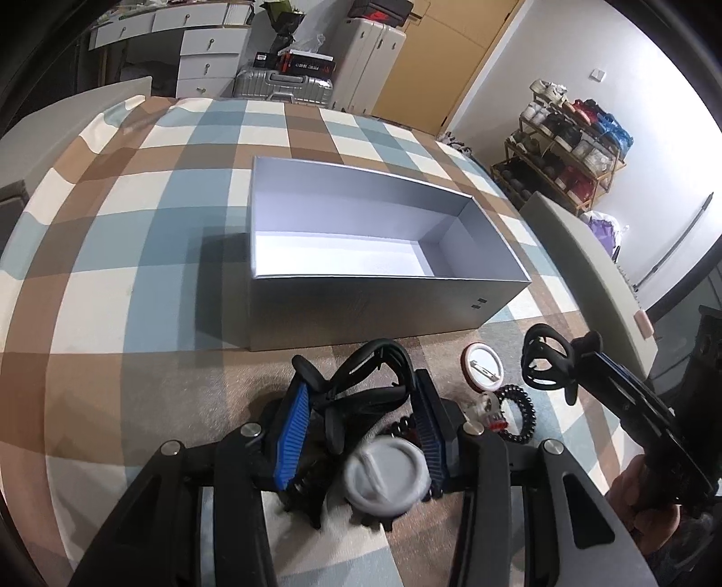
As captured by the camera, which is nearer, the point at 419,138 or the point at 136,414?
the point at 136,414

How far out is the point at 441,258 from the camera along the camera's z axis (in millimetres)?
248

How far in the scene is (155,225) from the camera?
161 millimetres

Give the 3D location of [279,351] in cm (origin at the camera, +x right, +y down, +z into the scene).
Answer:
(-4.6, 2.4, 15.1)

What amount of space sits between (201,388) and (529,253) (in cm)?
43.1

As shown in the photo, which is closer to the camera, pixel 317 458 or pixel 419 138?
pixel 317 458

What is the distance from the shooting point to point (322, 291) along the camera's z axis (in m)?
0.115

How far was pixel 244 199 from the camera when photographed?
0.208 meters

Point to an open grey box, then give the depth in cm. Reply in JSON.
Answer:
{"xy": [361, 307], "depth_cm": 13.5}

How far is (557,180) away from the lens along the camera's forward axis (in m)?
1.090

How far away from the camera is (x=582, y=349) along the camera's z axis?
116 millimetres

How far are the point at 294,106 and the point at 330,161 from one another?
0.209m

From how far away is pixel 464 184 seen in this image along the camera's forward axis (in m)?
0.406

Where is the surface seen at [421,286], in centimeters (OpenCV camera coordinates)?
(2.9, -1.1, 13.3)

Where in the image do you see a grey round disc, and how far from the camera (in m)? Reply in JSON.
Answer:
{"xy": [386, 478], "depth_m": 0.108}

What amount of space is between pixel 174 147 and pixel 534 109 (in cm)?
174.7

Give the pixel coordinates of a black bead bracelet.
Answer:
[521,415]

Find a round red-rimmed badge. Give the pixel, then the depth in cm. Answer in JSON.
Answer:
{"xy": [482, 365], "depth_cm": 19.5}

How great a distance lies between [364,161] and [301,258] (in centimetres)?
20.6

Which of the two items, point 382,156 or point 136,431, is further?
point 382,156

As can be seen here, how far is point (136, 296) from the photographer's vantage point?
131 mm
